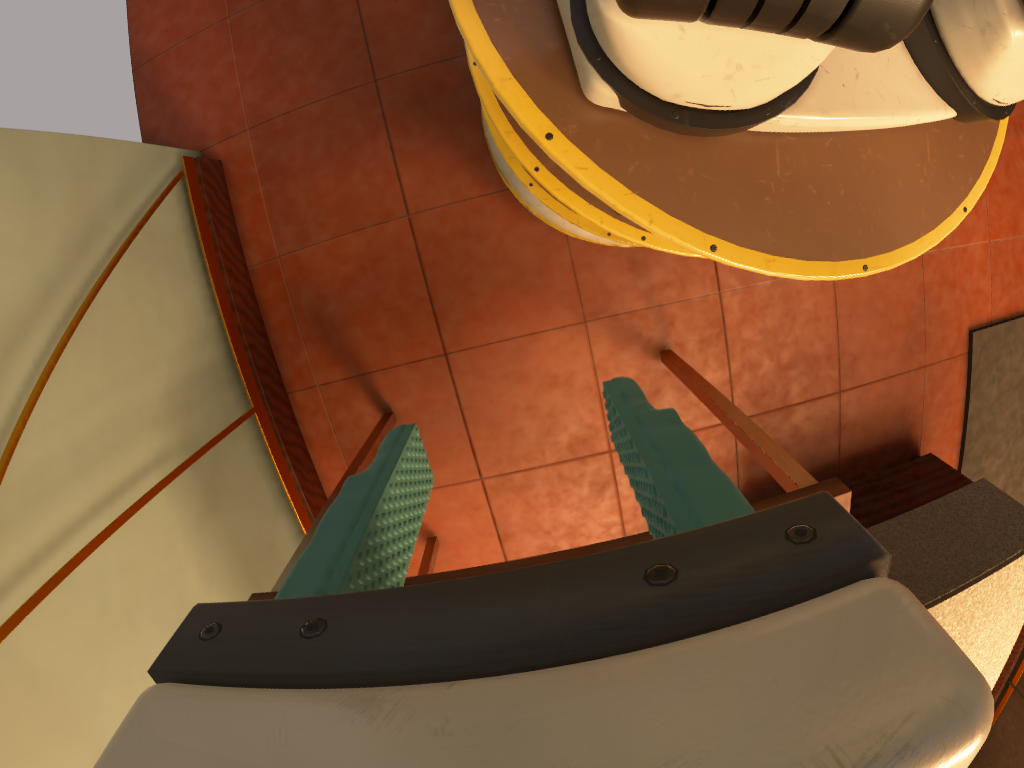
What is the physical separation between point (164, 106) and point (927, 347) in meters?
2.39

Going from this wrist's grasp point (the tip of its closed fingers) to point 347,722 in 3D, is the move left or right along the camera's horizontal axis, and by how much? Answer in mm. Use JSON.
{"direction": "left", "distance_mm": 20}

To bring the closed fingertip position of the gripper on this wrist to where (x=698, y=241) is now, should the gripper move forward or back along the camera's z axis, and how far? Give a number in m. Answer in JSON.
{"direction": "forward", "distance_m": 0.177}

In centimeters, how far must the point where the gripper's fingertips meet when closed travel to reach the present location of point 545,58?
28.5

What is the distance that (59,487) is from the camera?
590mm

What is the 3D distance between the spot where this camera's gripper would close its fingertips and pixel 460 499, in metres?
1.30

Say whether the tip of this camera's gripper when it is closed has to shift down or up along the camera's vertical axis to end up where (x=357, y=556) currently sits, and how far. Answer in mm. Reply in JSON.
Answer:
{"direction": "down", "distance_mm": 21}

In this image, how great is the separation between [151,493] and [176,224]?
2.137 feet

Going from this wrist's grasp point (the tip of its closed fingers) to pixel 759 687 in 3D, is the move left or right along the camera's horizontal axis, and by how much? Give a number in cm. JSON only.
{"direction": "right", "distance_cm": 2.3}

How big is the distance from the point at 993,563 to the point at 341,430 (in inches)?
68.30

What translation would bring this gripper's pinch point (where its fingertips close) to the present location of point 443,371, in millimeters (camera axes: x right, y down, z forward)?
(-176, -49, 1141)

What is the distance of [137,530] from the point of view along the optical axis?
74.6 centimetres

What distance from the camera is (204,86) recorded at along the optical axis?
109.0cm

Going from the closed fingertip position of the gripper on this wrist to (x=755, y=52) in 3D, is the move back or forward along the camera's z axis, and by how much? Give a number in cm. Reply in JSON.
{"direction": "forward", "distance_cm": 2.9}

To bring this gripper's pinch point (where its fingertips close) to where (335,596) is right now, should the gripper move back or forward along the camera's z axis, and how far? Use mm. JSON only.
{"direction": "back", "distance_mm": 110}

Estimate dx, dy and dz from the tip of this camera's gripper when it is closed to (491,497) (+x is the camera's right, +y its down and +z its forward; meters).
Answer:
(-0.058, 0.299, 1.248)

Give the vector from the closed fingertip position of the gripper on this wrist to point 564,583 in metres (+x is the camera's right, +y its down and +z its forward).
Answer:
(0.006, 0.010, -0.117)

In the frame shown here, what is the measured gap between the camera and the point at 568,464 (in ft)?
4.59

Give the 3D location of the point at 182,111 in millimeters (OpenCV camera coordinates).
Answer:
(-910, -753, 1108)

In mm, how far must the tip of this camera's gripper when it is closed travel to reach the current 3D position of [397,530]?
63
